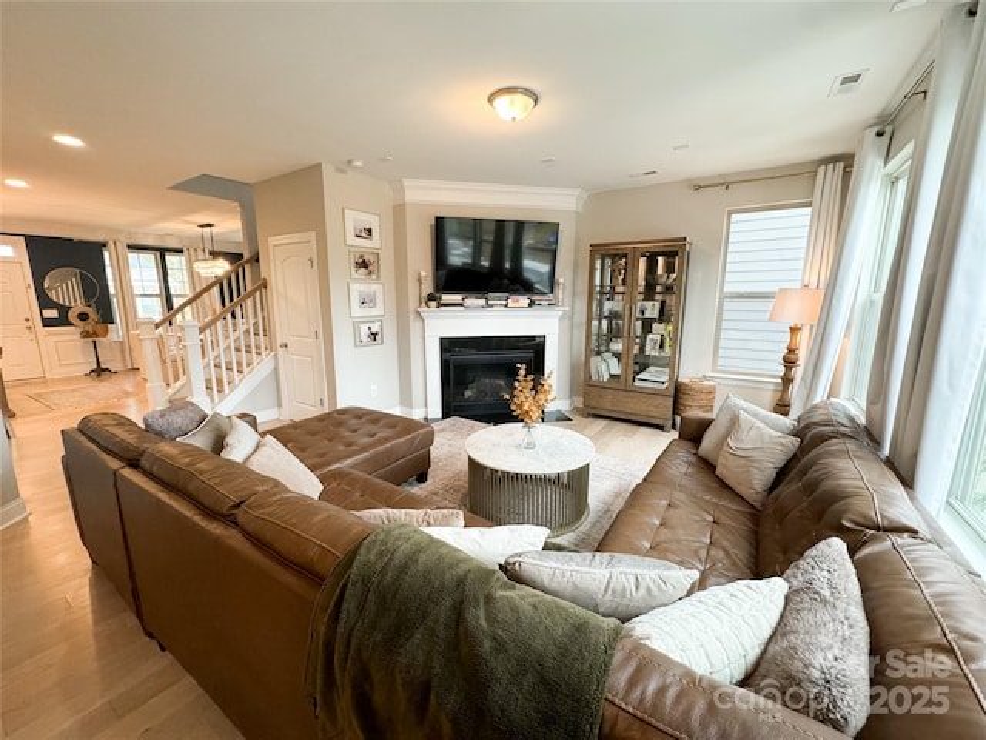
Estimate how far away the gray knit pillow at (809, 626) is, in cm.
73.0
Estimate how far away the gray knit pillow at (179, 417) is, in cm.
198.4
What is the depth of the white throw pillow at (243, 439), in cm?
179.2
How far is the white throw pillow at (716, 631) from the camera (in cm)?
78.7
